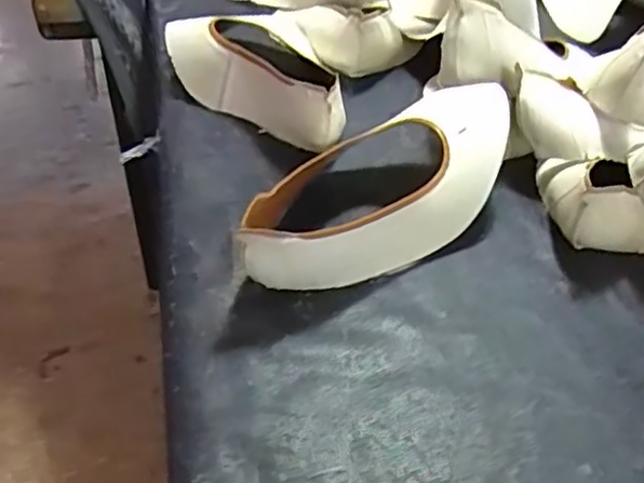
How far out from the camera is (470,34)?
1.944 ft

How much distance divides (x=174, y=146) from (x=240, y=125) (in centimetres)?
6.4

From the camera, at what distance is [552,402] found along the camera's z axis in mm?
441

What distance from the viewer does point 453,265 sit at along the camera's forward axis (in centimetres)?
53.0

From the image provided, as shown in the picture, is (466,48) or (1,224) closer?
(466,48)

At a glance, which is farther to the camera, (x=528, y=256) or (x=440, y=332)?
(x=528, y=256)

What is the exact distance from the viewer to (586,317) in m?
0.495

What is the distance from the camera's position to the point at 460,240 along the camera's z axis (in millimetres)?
540

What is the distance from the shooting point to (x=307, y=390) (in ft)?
1.456

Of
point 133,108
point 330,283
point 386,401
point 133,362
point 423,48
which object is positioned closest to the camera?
point 386,401

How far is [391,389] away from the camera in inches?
17.51

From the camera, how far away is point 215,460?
1.334 ft

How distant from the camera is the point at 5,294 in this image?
1.524m

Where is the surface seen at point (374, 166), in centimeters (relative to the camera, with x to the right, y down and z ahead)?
(4.6, -6.5, 62.4)

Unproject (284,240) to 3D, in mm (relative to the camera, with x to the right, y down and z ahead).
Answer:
(-23, -1, 453)

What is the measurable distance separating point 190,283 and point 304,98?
178 mm

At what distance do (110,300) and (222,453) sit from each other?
3.707 ft

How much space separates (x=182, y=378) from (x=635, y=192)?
0.342 metres

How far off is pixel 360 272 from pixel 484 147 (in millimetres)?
134

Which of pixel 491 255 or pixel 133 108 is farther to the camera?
pixel 133 108

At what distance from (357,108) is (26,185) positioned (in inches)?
51.93

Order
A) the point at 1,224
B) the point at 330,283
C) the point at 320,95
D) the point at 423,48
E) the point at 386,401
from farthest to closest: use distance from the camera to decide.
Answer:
the point at 1,224
the point at 423,48
the point at 320,95
the point at 330,283
the point at 386,401

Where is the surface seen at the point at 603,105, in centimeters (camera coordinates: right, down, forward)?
(22.7, -11.0, 56.6)
